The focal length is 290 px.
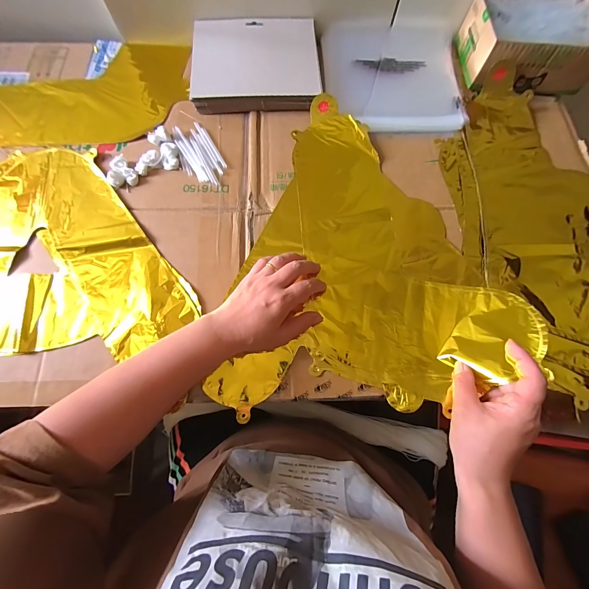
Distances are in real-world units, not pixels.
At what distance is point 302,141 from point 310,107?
0.182 feet

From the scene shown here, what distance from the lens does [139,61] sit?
0.543m

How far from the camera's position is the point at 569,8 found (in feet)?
1.449

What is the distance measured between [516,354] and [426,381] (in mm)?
93

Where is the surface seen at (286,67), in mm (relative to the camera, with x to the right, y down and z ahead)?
(-13, -357, 459)

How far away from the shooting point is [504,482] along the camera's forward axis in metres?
0.268

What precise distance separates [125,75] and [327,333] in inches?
21.94

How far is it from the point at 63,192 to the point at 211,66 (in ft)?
0.943

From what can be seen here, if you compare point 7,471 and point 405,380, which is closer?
point 7,471

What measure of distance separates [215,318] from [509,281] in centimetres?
37.2

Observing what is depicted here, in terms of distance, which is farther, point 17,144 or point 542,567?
point 542,567

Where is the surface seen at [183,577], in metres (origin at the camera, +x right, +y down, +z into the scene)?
(-0.072, 0.182, 0.188)

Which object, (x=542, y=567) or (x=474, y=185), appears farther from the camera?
(x=542, y=567)

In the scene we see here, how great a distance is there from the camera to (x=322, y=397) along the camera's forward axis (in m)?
0.345

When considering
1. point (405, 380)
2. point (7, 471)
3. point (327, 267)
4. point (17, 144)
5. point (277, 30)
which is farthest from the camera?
point (277, 30)

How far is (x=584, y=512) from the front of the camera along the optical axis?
614mm

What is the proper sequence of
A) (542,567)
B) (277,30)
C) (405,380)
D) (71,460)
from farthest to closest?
(542,567) > (277,30) > (405,380) > (71,460)

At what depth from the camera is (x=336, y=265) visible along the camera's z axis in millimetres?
384

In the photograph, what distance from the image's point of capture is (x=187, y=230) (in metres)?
0.390

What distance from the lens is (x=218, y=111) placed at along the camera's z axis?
44.9 centimetres

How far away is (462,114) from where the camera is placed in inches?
17.62

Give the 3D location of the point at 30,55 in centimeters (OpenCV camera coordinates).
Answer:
(-44.4, -40.2, 49.2)

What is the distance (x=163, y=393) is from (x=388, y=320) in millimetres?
266
